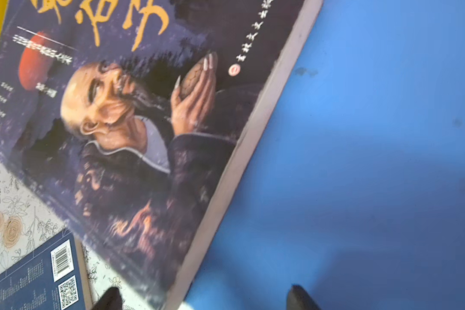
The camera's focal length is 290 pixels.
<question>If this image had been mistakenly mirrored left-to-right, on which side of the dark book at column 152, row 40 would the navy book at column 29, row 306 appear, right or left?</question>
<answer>right</answer>
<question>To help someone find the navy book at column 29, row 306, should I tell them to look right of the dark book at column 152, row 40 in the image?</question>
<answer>no</answer>
